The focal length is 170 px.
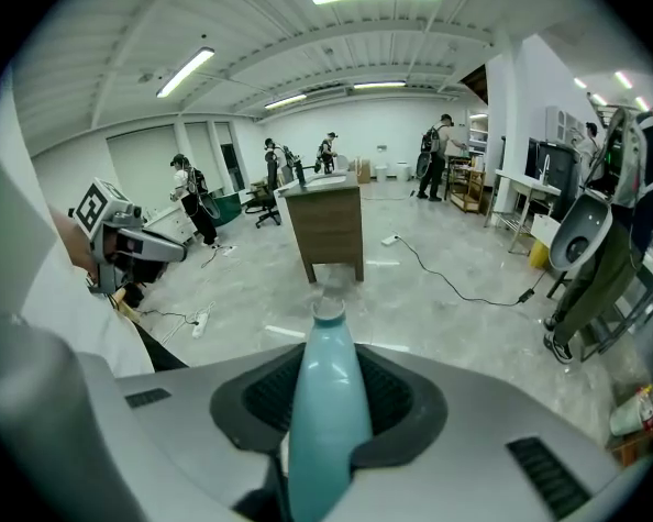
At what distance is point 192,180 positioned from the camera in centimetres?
202.6

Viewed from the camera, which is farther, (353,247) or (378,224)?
(378,224)

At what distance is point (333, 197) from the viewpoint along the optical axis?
37.14 inches

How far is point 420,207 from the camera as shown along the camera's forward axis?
2495 millimetres

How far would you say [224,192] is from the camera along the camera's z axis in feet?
13.320

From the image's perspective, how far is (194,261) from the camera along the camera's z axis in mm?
2156

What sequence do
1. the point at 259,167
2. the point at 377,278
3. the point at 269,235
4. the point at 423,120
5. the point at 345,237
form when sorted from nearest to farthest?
the point at 345,237
the point at 377,278
the point at 269,235
the point at 423,120
the point at 259,167

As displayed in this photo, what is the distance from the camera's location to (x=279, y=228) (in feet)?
8.390

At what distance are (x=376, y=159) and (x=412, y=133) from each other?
1.345 m

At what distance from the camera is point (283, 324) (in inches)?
43.15

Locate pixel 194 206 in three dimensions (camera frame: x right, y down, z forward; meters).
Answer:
(-2.071, -0.858, 2.152)

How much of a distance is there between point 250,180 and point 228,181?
33.28 inches

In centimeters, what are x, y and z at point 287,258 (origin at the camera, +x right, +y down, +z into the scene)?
(-42.4, -2.3, 178.3)

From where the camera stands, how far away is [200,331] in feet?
3.559

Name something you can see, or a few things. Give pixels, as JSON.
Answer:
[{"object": "teal handle", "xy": [327, 413]}]

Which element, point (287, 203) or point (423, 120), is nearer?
point (287, 203)

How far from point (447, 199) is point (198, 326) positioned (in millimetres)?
4168

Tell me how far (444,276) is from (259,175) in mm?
5813
